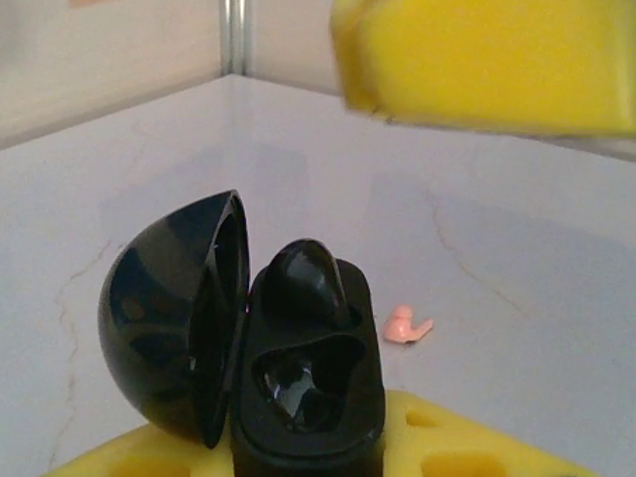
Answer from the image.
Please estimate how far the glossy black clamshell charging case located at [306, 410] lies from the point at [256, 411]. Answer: About 0.8 cm
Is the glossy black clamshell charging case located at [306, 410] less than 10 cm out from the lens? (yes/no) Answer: Yes
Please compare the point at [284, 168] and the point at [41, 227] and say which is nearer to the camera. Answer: The point at [41, 227]
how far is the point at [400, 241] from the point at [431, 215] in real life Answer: About 5.1 cm
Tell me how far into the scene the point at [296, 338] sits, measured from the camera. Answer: About 8.3 cm
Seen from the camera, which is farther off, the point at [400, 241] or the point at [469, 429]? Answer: The point at [400, 241]
